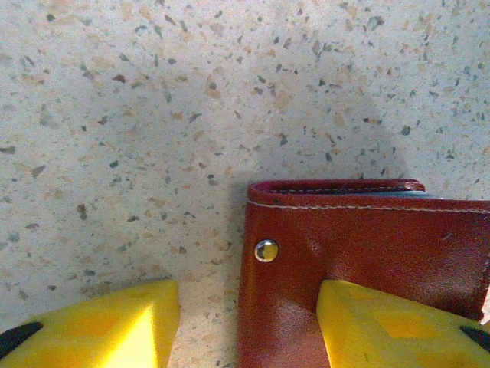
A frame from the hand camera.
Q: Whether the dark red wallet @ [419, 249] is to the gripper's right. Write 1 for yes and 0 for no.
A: 1
